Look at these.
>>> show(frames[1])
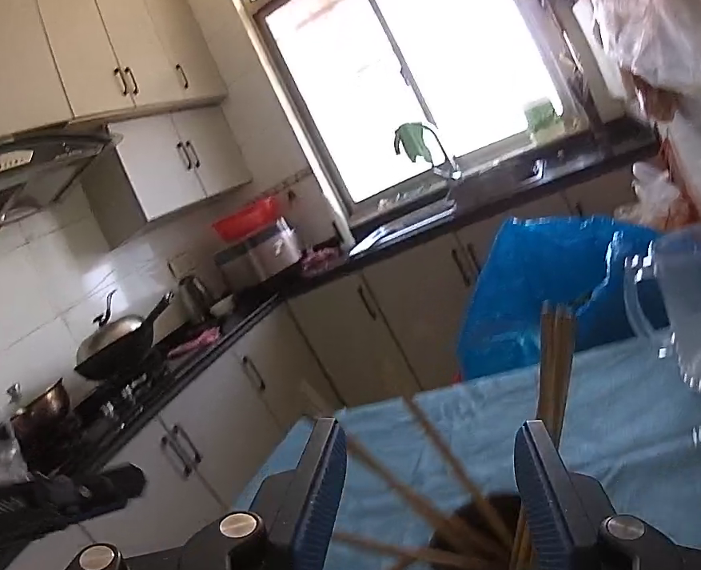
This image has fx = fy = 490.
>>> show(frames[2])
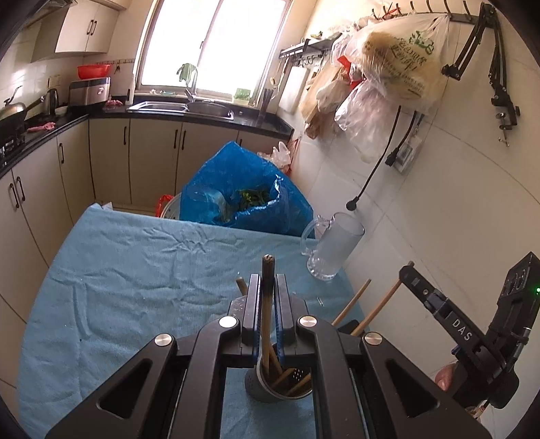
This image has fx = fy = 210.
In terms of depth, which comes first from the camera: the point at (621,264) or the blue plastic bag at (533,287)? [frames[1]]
the point at (621,264)
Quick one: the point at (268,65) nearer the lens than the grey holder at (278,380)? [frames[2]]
no
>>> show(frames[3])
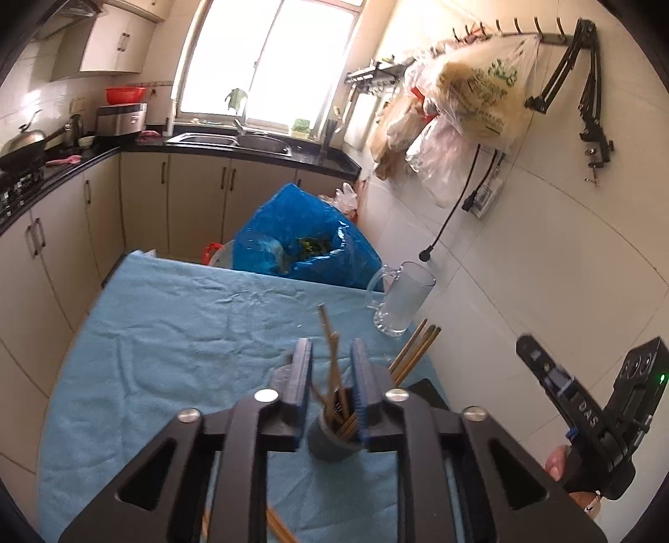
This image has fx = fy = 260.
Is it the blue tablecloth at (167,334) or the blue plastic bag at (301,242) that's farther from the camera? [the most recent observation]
the blue plastic bag
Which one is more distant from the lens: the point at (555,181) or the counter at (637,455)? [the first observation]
the point at (555,181)
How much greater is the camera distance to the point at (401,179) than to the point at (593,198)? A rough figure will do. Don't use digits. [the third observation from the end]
ninety-two centimetres
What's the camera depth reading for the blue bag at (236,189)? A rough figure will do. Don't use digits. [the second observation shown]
seventy-six centimetres
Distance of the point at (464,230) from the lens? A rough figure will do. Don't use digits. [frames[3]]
sixty-one centimetres
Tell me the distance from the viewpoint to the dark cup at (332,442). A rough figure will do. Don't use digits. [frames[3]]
twenty-five centimetres
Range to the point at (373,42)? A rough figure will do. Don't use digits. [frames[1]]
two hundred four centimetres
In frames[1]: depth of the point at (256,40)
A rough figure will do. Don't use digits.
two hundred sixteen centimetres
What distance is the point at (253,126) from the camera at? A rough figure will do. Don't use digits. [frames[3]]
one hundred sixty centimetres
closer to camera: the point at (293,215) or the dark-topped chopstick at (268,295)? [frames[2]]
the dark-topped chopstick at (268,295)
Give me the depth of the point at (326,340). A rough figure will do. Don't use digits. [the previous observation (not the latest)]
seven centimetres
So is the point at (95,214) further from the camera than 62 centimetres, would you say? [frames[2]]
no
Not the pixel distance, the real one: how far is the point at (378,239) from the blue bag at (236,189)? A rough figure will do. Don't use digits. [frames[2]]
fifty-two centimetres
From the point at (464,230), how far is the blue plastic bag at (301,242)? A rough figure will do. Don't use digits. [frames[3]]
fifty-two centimetres
